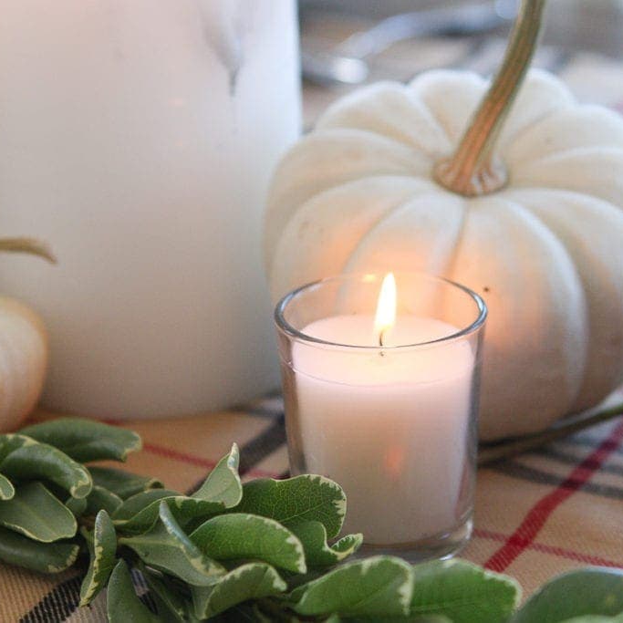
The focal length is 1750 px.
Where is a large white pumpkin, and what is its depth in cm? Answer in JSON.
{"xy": [493, 242], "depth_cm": 50.3}
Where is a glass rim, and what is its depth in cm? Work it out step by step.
Location: (364, 276)
Edge pixels: (275, 314), (487, 312)
Span in the image = √((487 - 275)² + (314 - 312)²) = 212 px
Actual span ≈ 5.7 cm
Depth = focal length × actual span / span in the image = 1750 × 5.7 / 212 = 47.1 cm
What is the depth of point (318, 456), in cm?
47.3
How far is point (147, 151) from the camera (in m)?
0.536
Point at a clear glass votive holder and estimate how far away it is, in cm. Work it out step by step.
Location: (387, 404)
Edge pixels: (356, 275), (423, 558)
Span in the image = √((423 - 356)² + (558 - 275)²) = 291 px
Actual span ≈ 7.8 cm
Depth = focal length × actual span / span in the image = 1750 × 7.8 / 291 = 46.9 cm
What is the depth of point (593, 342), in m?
0.517
